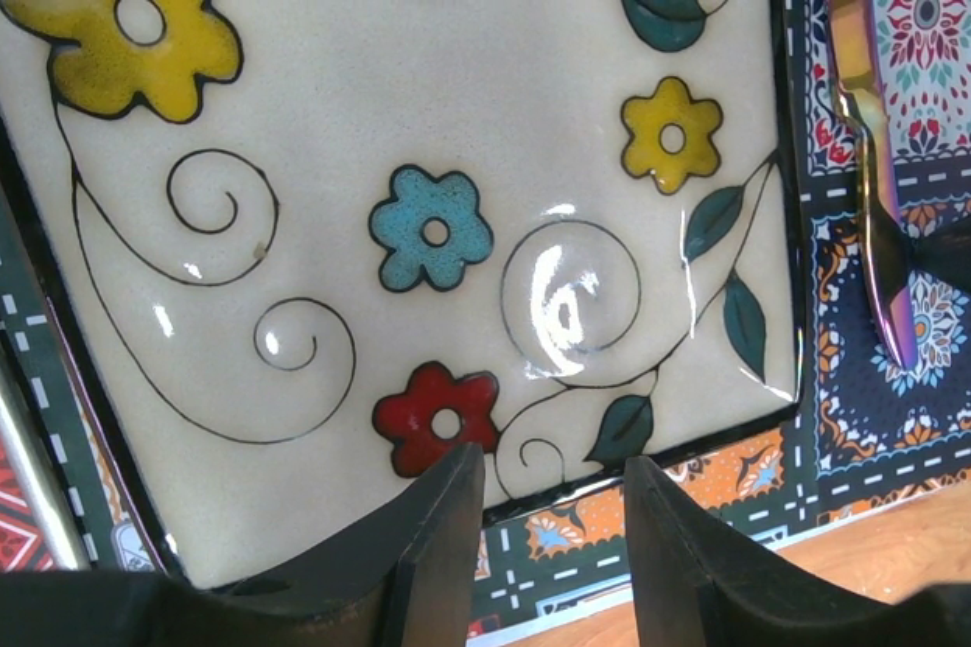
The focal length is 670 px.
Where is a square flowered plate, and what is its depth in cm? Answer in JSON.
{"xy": [411, 213], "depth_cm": 19.1}
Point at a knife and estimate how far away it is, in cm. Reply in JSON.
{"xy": [859, 101], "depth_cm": 23.3}
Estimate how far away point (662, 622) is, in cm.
9.1
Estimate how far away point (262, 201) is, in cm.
17.8
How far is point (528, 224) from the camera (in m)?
0.201
